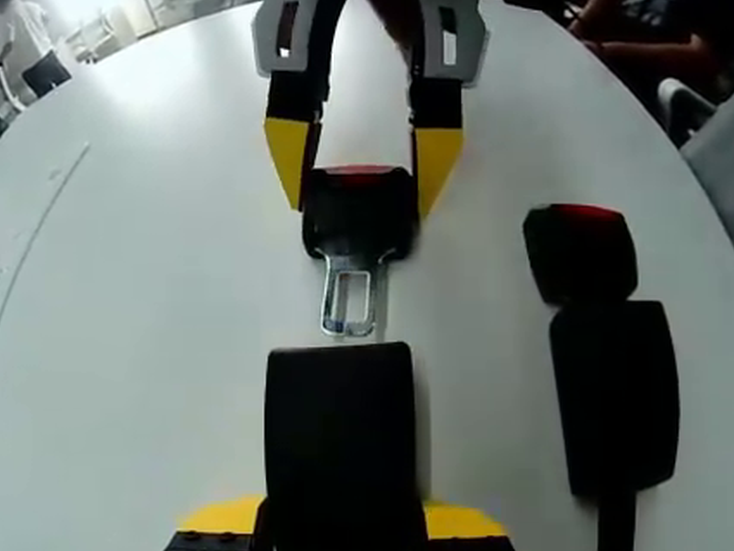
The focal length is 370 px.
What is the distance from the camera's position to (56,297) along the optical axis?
0.168 m

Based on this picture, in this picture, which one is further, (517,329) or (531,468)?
(517,329)

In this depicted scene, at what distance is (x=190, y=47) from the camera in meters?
0.372

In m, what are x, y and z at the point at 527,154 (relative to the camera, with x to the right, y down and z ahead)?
(0.099, -0.077, 0.202)

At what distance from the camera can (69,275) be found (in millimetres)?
176

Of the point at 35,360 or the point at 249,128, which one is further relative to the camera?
the point at 249,128

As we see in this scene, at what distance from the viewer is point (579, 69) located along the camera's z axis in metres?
0.283

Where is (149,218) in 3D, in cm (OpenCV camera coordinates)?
(-13.0, -3.9, 19.2)

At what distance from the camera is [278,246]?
0.563ft

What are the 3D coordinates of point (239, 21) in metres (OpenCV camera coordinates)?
(-0.170, -0.374, 0.410)

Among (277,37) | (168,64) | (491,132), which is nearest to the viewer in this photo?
(277,37)

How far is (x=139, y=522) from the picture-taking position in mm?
103

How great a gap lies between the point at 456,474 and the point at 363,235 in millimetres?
104

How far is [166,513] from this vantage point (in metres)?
0.106

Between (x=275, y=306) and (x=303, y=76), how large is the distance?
0.104 m

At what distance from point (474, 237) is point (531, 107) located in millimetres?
146

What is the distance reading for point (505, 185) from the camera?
18.7 cm

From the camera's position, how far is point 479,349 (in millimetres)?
139

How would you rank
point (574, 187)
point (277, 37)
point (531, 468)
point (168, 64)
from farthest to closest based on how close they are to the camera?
point (168, 64) → point (574, 187) → point (277, 37) → point (531, 468)

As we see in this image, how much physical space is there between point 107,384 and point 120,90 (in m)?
0.391

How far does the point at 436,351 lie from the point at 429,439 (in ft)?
0.114

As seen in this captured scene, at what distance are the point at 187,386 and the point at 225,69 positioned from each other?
306 mm

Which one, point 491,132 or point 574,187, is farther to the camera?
point 491,132
